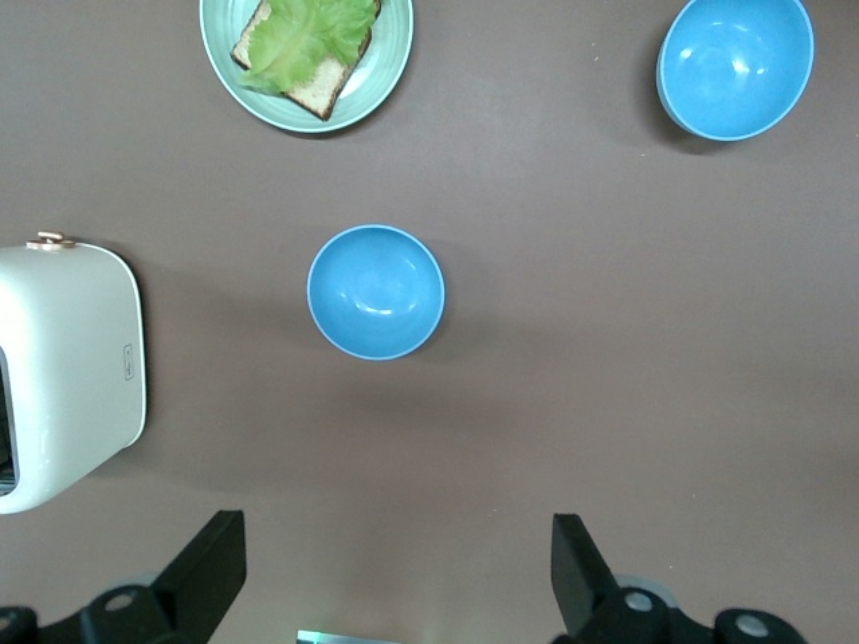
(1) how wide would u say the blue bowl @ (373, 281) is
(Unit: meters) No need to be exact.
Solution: 0.14 meters or so.
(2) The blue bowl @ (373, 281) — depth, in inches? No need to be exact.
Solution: About 22 inches.
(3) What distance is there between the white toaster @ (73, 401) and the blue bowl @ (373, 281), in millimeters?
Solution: That's roughly 299 millimeters.
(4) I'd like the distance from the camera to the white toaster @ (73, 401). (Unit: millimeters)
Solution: Roughly 462 millimeters from the viewpoint.
